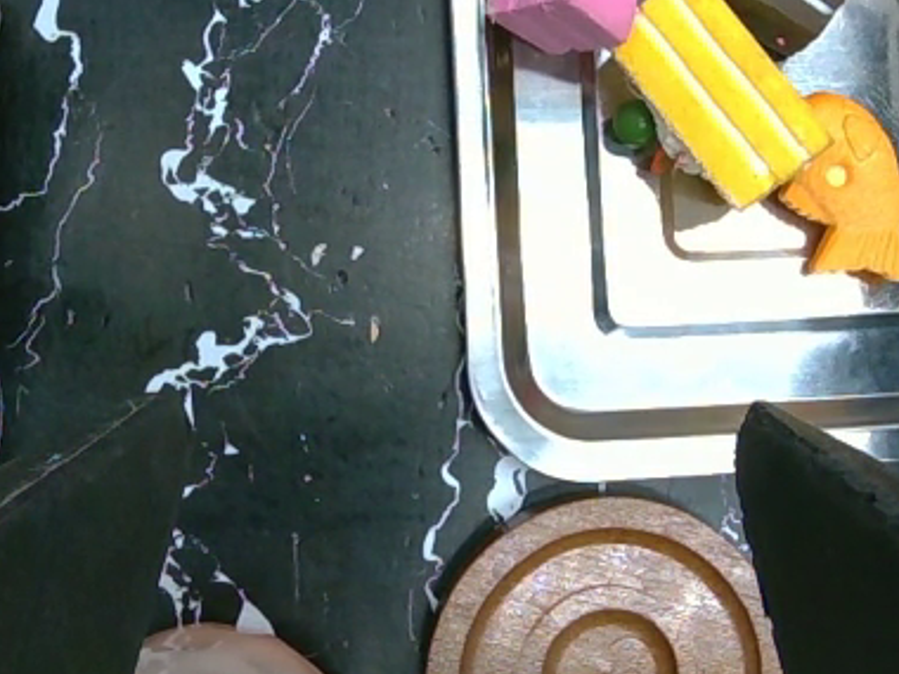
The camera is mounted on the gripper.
Query: Splitting the photo into two halves along a vertical line through the gripper, is the yellow sweet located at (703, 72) missing from the right or left part?
1: right
2: left
Result: 2
Query: Would pushing the yellow sweet toward the gripper mean moving it rightward in the camera's view?
1: no
2: yes
Result: 1
